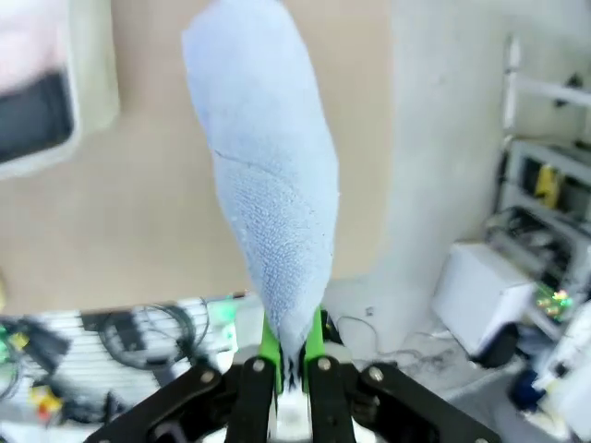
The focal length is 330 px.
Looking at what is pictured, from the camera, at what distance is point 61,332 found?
647 mm

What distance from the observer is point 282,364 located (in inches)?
4.73

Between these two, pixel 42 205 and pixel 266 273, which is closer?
pixel 266 273

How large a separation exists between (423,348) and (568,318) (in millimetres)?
1110

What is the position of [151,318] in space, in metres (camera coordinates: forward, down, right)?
(0.678, 0.199, -0.318)

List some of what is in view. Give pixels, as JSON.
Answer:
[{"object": "light-blue cone towel", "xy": [272, 185]}]

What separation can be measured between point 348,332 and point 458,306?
26.32 inches

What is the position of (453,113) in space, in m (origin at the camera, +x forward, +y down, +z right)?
(1.457, -0.565, 0.770)

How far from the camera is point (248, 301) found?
701mm

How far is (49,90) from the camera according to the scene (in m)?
0.26

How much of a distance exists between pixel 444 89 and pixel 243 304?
134.5 centimetres

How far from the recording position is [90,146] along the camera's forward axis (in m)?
0.37

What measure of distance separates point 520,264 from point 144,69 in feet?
6.42

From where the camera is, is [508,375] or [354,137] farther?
[508,375]

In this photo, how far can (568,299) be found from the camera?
50.22 inches

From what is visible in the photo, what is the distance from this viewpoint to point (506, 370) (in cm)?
290.7

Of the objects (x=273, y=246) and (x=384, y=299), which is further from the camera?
(x=384, y=299)

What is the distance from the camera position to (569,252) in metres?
1.46
